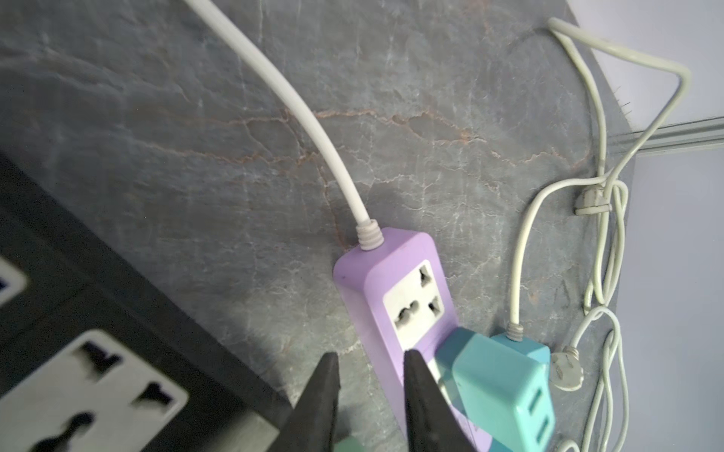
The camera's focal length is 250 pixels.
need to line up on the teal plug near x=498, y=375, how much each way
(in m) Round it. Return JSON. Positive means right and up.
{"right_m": 0.06, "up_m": -0.02}
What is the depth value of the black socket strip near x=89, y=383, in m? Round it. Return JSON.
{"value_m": 0.07}
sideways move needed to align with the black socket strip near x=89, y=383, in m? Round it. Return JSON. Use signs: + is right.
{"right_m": -0.07}
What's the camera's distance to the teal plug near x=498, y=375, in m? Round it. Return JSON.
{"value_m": 0.11}
